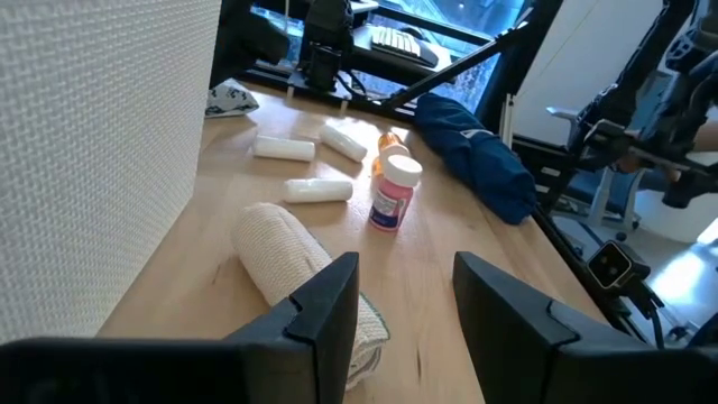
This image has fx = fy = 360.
> camera to the spot at pixel <138, 147> distance pls
8.4 in, roughly.
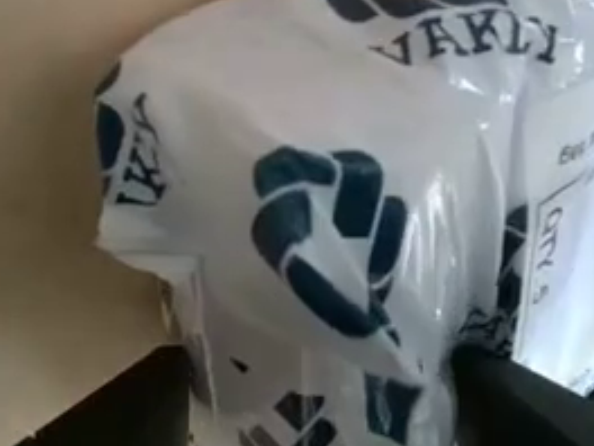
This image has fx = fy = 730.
> camera to the spot at pixel <156, 422> distance pls
3.2 in, roughly.
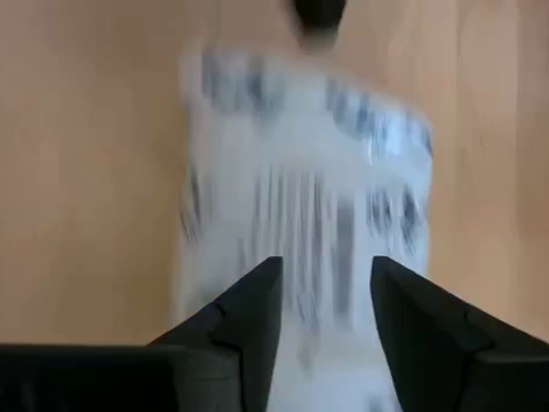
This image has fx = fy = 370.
> camera to the spot at pixel <366, 290> distance pls
7.3 in, roughly.
